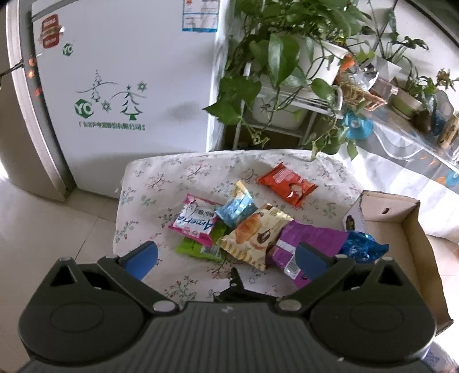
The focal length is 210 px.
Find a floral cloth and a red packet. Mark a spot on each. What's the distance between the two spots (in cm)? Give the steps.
Floral cloth: pixel (157, 184), depth ≈ 40.8 cm
Red packet: pixel (284, 182), depth ≈ 41.1 cm
Difference across the image ≈ 25.1 cm
Depth difference = 41.1 - 40.8 = 0.3 cm
Straight-line distance = √(difference across the image² + depth difference²) = √(25.1² + 0.3²) = 25.1 cm
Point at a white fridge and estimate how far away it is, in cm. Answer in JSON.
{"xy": [129, 74], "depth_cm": 35.7}
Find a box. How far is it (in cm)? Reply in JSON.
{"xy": [386, 217], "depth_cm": 36.3}
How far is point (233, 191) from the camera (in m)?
0.352
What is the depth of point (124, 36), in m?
0.294
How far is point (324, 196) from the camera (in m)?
0.433
